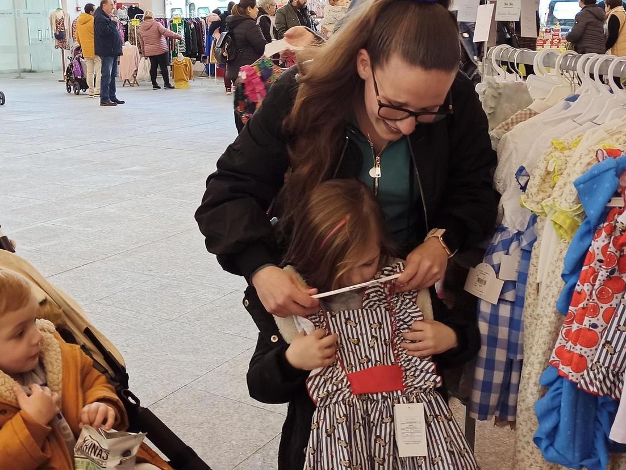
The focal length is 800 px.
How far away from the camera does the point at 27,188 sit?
19.7 ft

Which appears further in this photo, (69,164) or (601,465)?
(69,164)

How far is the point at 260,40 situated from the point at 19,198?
4761 mm

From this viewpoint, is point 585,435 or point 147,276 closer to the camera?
point 585,435

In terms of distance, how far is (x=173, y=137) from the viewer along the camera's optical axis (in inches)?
336

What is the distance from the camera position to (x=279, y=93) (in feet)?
5.76

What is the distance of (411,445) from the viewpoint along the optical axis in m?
1.63

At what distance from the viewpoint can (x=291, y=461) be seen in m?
1.89

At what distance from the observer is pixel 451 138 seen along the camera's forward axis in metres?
1.82

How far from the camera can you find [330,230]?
164 centimetres

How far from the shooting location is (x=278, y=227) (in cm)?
178

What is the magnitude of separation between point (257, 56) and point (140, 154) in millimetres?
2894

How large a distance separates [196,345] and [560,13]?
13.9 metres

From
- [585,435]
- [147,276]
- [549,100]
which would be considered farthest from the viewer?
[147,276]

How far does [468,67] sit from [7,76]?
1881 cm

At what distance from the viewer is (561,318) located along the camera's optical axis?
168 centimetres

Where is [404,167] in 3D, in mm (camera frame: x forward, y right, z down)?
(1781, 201, -151)

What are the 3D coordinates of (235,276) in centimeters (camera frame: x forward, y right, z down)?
(419, -41, 22)

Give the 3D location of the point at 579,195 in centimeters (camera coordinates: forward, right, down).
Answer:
(158, 51, -8)

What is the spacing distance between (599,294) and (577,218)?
0.16 meters

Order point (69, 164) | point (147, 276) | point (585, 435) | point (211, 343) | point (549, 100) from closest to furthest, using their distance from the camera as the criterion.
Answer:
1. point (585, 435)
2. point (549, 100)
3. point (211, 343)
4. point (147, 276)
5. point (69, 164)

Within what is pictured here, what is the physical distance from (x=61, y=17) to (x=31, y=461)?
1535 cm
